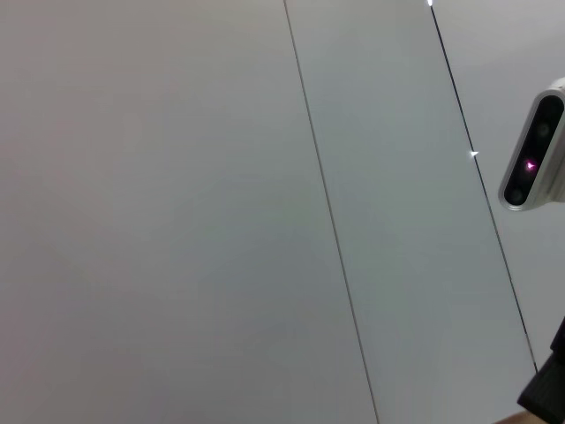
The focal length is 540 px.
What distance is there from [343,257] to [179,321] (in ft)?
0.702

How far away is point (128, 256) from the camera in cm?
43.0

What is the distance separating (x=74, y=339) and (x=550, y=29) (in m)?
0.700

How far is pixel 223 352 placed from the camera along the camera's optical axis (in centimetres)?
45.7

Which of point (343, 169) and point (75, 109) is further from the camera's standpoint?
point (343, 169)

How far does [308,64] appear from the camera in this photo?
0.643 metres

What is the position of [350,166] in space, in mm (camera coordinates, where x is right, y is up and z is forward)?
(88, 57, 638)

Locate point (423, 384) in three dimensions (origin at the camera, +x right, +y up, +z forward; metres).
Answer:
(0.164, -0.190, 0.605)

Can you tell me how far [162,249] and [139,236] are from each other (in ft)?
0.073

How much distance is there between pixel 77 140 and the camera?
43.2 centimetres

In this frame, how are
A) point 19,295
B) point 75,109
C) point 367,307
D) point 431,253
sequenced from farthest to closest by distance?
point 431,253 > point 367,307 > point 75,109 > point 19,295

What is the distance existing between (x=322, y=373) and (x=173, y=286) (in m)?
0.175

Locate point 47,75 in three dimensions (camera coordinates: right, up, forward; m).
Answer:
(-0.183, 0.111, 0.433)

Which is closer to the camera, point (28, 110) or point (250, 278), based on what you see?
point (28, 110)

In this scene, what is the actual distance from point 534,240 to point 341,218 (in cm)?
34.0

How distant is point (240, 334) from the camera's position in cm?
47.3

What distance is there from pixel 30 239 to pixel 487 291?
593mm

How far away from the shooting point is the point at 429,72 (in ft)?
2.646

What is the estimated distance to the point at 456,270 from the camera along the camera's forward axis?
2.339ft

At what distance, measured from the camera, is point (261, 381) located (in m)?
0.472

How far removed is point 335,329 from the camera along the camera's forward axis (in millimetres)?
545

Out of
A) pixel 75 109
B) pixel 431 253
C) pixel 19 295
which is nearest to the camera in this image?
pixel 19 295

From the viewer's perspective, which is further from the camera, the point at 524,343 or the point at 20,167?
the point at 524,343
